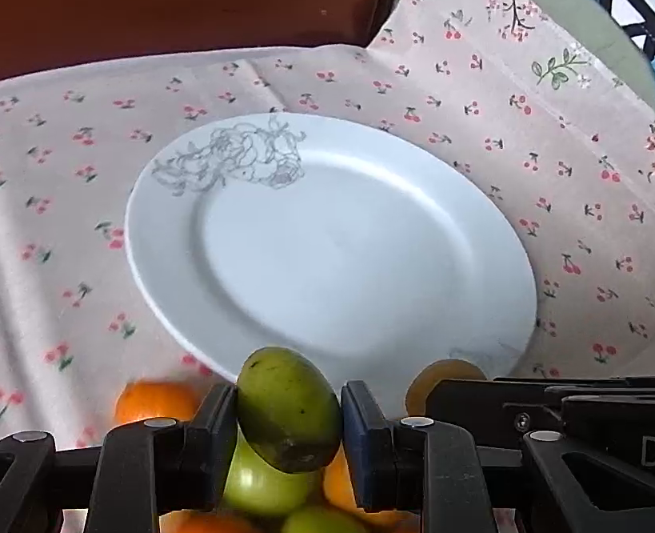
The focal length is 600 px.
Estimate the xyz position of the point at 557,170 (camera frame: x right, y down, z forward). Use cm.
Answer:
(15.5, -6.3, 37.7)

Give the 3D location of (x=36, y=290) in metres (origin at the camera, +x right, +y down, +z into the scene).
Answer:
(-0.125, 0.011, 0.235)

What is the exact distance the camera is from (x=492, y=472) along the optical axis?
9.4 centimetres

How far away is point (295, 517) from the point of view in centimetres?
18.2

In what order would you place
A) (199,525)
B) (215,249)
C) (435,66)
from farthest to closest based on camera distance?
(435,66) → (215,249) → (199,525)

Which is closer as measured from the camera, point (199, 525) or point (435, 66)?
point (199, 525)

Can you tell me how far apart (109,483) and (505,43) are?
386mm

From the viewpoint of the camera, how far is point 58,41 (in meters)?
0.327

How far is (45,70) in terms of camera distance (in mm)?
336

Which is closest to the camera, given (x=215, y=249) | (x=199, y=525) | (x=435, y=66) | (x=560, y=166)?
(x=199, y=525)

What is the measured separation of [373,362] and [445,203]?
4.73 inches

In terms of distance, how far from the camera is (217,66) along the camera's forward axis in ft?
1.279

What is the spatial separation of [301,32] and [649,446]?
15.76 inches

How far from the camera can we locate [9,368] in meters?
0.206

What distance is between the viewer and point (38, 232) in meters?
0.255

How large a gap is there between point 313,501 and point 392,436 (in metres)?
0.093

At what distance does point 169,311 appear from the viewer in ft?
0.752

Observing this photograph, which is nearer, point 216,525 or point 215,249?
point 216,525

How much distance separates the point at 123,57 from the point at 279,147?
134 mm

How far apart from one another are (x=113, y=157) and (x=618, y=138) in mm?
300

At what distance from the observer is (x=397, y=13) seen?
17.15 inches

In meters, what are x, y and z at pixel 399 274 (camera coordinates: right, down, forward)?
(0.035, 0.004, 0.292)

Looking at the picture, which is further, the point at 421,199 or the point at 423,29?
the point at 423,29
